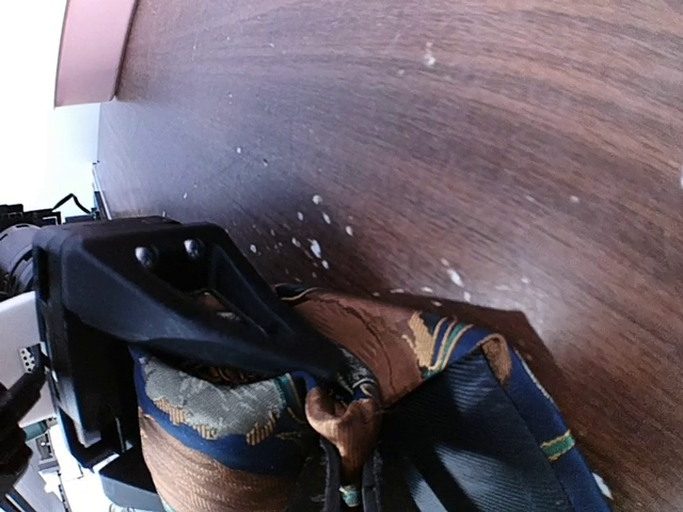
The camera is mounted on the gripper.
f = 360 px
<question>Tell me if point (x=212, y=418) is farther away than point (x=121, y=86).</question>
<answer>no</answer>
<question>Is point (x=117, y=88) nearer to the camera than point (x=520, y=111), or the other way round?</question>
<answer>It looks like point (x=520, y=111) is nearer.</answer>
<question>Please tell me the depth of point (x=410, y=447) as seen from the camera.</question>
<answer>Around 83 mm.</answer>
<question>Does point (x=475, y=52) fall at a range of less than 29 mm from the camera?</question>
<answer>no</answer>
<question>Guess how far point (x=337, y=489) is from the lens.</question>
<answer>It's 64 mm away.</answer>
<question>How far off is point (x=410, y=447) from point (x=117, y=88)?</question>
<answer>~486 mm</answer>
